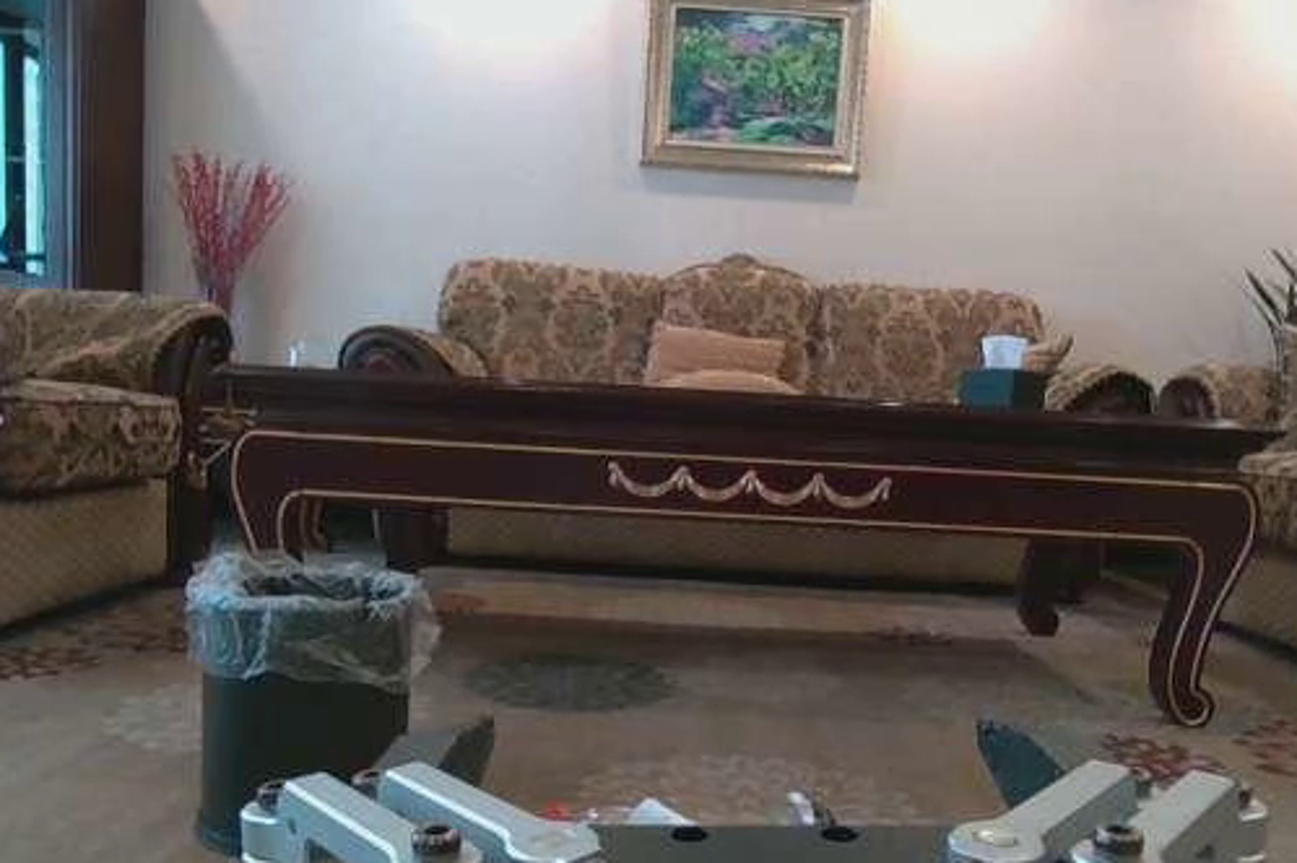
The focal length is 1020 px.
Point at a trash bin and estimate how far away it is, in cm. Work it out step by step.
Position in the image: (313, 653)
Endpoints: (204, 705), (407, 697)
Size in pixels = √((407 − 204)² + (705 − 697)²) = 203 px
Actual size ≈ 20.1 cm
Depth = focal length × actual size / size in pixels = 1020 × 20.1 / 203 = 101.0 cm
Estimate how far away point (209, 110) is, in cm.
365.1
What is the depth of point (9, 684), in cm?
155.7
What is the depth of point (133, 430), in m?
1.97
